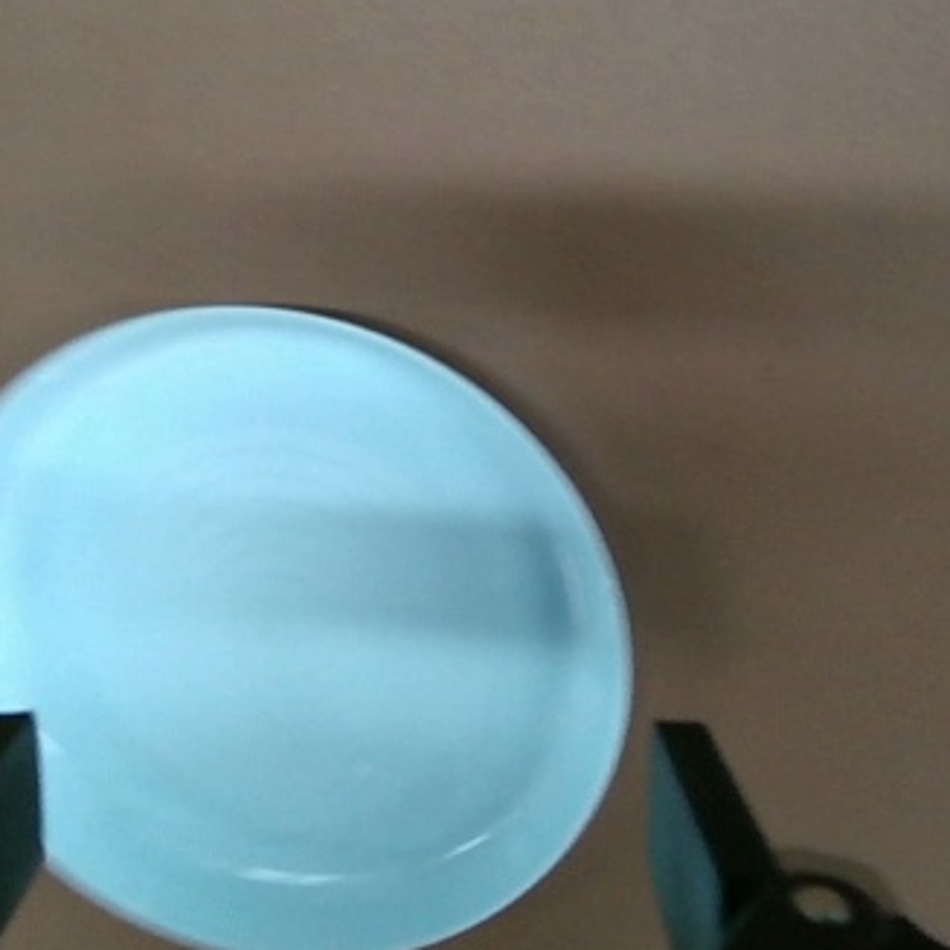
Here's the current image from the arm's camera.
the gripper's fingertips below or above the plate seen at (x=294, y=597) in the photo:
Below.
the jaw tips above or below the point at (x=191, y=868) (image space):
Above.
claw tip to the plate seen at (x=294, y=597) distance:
13.0 centimeters.
